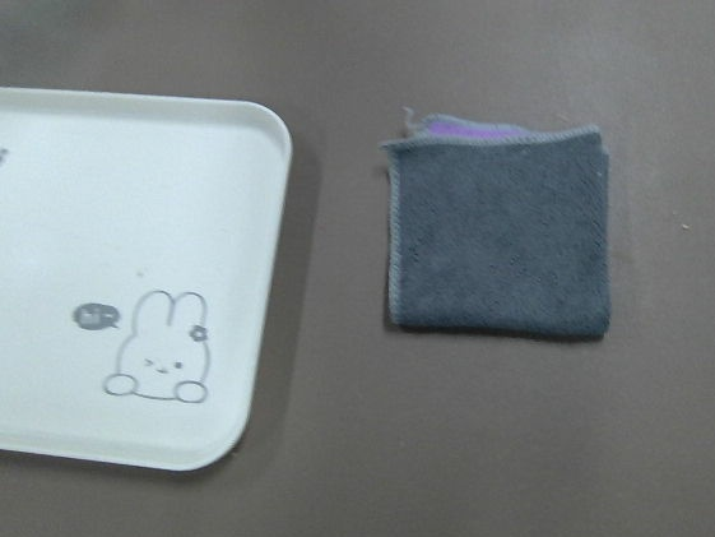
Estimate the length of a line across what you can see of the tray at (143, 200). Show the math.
Actual size ≈ 22.7 cm
Edges: (125, 463), (147, 96)
Apparent size = sqrt((147 - 125)^2 + (463 - 96)^2) = 368 px
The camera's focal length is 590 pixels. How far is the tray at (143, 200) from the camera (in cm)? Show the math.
Depth = focal length * actual size / apparent size = 590 * 22.7 / 368 = 36.4 cm
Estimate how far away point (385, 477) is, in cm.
31.2
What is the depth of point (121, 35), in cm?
40.2
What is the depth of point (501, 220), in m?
0.34
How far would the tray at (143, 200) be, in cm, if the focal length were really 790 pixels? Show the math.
Depth = focal length * actual size / apparent size = 790 * 22.7 / 368 = 48.7 cm
